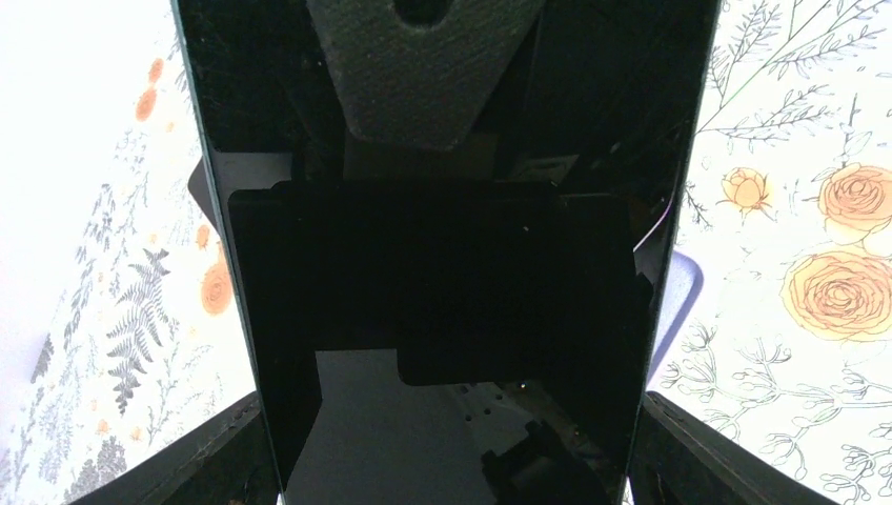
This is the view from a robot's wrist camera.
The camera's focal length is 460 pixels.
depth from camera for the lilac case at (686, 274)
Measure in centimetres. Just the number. 20.9
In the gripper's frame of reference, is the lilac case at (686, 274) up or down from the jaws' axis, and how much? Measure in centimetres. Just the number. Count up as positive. -2.7
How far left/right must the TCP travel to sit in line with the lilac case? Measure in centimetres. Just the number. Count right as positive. 10.7
